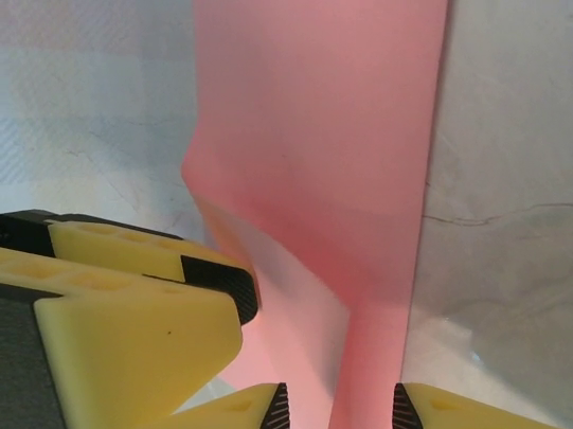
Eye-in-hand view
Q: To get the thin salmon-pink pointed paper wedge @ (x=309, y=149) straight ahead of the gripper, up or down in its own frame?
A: up
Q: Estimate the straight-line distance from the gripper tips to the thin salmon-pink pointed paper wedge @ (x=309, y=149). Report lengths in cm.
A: 6.9
